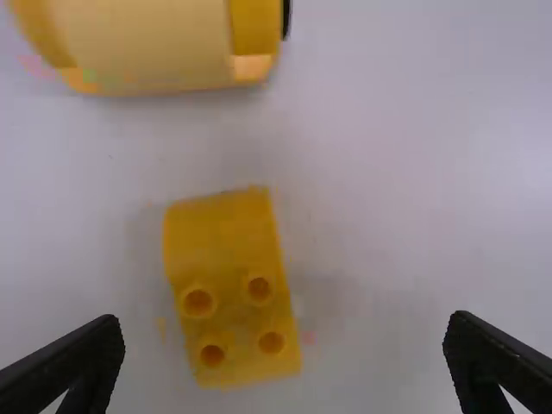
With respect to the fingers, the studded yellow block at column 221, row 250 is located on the left.
